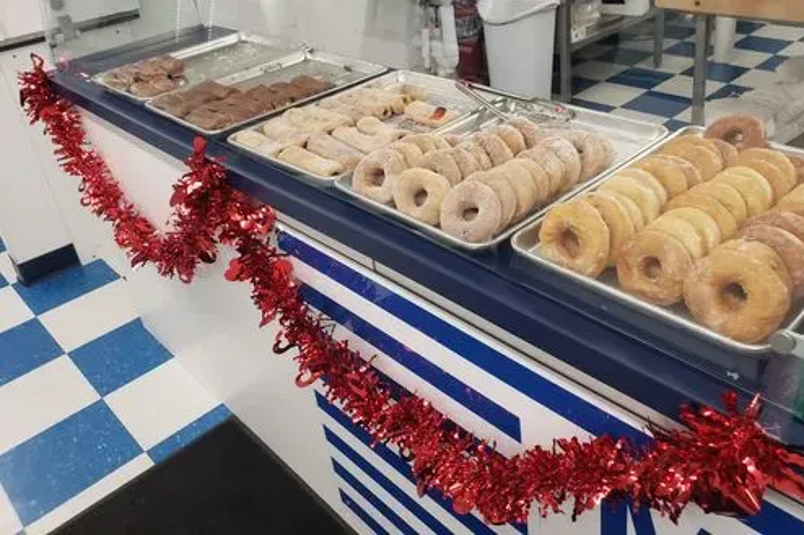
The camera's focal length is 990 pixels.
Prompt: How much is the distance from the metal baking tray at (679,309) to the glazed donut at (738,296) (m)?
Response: 0.062 meters or so.

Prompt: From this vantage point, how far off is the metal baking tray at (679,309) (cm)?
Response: That's 97.3 centimeters.

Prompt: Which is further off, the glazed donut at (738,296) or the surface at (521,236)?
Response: Probably the surface at (521,236).

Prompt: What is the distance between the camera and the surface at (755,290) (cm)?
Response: About 90.9 centimeters from the camera.

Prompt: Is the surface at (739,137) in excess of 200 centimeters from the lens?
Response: No

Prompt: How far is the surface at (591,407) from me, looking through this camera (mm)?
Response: Its depth is about 1013 millimeters.

